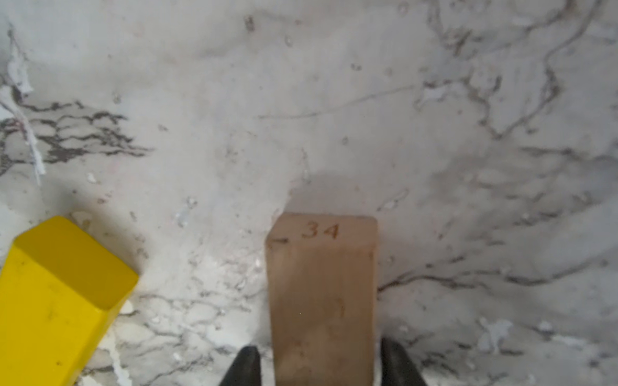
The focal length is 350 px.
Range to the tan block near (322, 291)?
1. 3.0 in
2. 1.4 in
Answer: 1
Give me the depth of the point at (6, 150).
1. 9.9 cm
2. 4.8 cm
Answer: 1
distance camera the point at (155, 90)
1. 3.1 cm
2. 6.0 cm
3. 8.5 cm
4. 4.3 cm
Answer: 3
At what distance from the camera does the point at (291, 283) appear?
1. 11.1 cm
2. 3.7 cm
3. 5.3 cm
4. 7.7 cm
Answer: 4
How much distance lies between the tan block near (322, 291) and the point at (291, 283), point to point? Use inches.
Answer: 0.3 in
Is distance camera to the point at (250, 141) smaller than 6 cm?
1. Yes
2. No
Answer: 2
